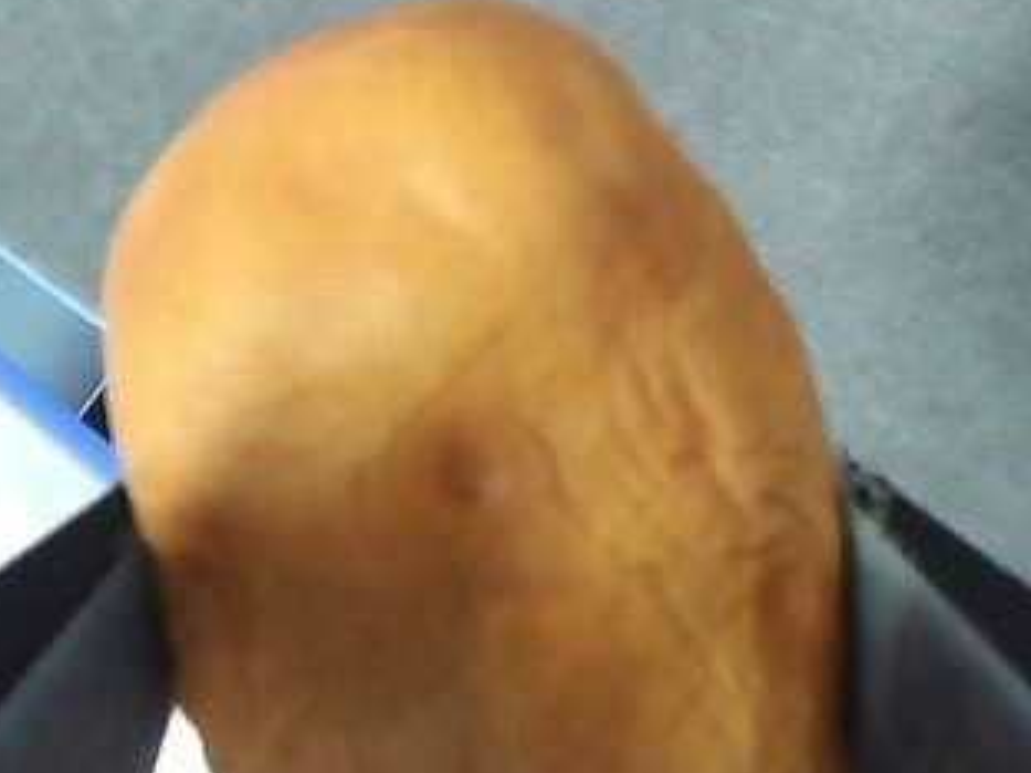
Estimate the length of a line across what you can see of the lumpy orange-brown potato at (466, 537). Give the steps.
Physical span ≈ 5.2 cm
Endpoints: (165, 613), (831, 446)
Apparent span = √((831 − 165)² + (613 − 446)²) = 687 px
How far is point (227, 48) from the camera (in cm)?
33.5
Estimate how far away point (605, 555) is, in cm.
10.2
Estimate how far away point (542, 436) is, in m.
0.102
